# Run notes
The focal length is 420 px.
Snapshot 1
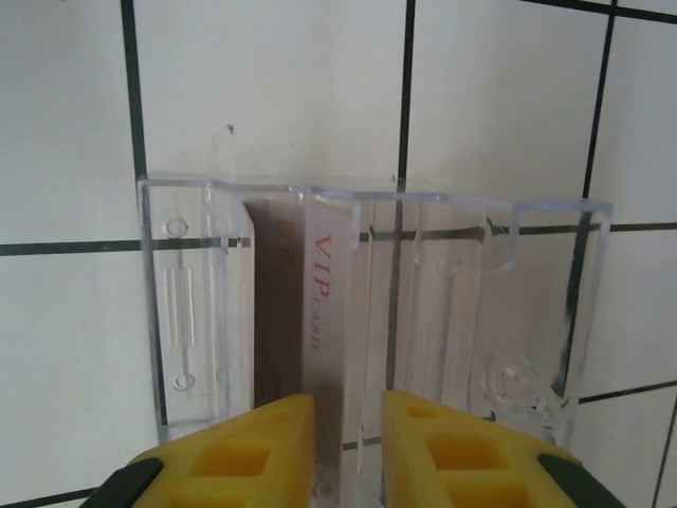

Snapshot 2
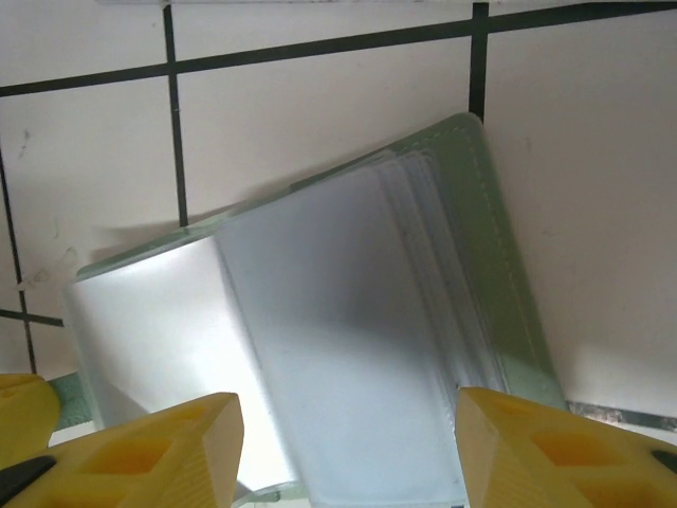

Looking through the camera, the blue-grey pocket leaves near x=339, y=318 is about 13.3 cm away.
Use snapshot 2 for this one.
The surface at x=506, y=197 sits 11.0 cm from the camera.
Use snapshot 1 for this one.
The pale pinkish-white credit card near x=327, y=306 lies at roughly 10.0 cm from the camera.
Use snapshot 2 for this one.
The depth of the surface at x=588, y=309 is 10.7 cm.
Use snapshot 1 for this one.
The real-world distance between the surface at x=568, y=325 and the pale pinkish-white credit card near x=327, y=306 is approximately 17.6 cm.
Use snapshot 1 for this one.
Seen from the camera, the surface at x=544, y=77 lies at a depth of 18.3 cm.
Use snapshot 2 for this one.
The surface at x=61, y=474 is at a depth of 6.0 cm.
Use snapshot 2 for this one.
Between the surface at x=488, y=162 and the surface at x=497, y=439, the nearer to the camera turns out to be the surface at x=497, y=439.
